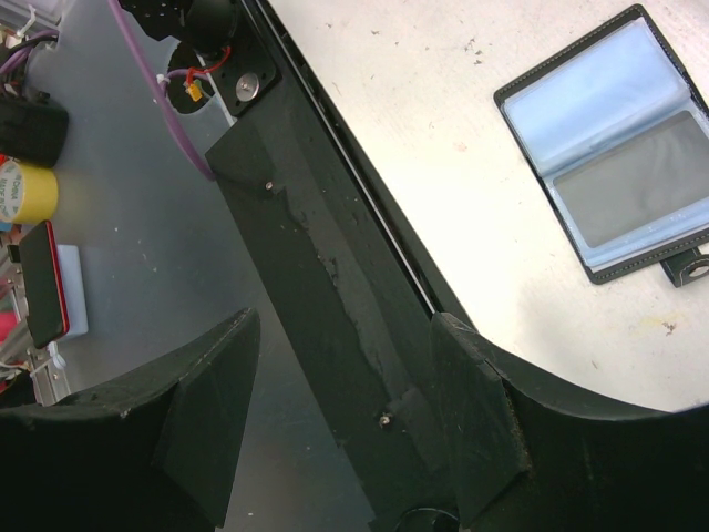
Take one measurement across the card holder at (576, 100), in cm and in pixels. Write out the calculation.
Actual size ≈ 15.7 cm
Opposite edges: (570, 46), (679, 251)
Apparent size = √((679 - 570)² + (251 - 46)²) = 232 px
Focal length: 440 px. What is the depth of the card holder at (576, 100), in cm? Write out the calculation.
Depth = focal length · actual size / apparent size = 440 · 15.7 / 232 = 29.8 cm
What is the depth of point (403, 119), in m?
0.37
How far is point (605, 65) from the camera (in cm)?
29.3
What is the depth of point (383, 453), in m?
0.36
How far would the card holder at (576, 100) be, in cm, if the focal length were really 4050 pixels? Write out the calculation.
Depth = focal length · actual size / apparent size = 4050 · 15.7 / 232 = 274.1 cm
